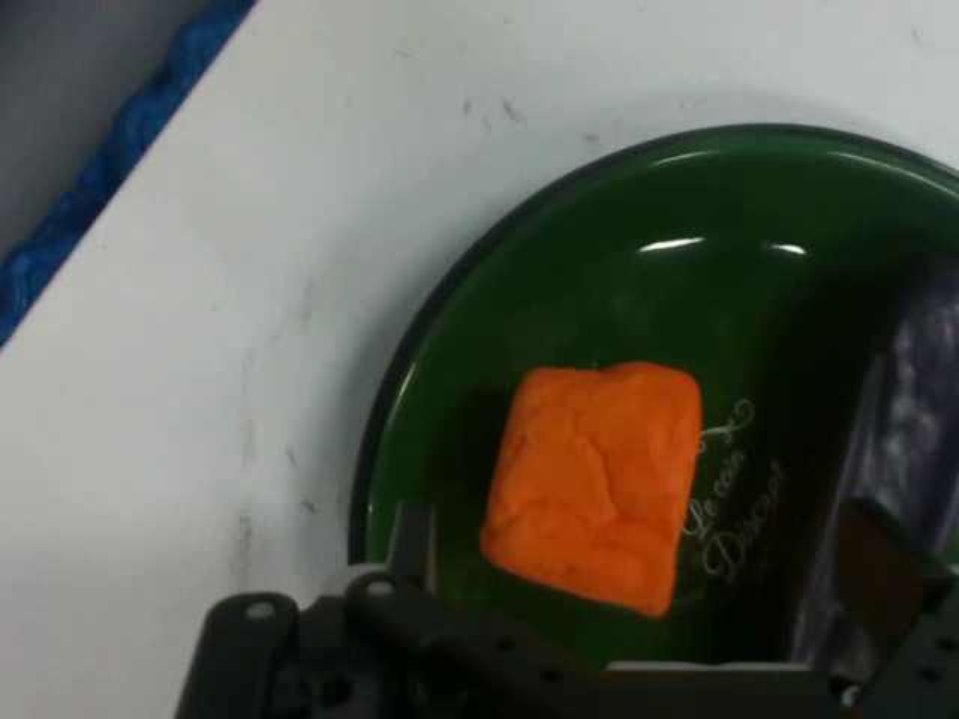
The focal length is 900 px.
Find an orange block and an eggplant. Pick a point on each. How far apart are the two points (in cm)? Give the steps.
Orange block: pixel (597, 484), depth ≈ 21.8 cm
Eggplant: pixel (908, 435), depth ≈ 23.4 cm
Offset across the image ≈ 8.2 cm
Depth offset = 23.4 - 21.8 = 1.6 cm
Distance = sqrt(offset across the image^2 + depth offset^2) = sqrt(8.2^2 + 1.6^2) = 8.4 cm
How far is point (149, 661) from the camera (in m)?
0.260
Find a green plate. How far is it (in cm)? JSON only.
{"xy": [450, 361], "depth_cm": 25.8}
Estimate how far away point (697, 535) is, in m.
0.269
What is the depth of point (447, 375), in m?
0.258
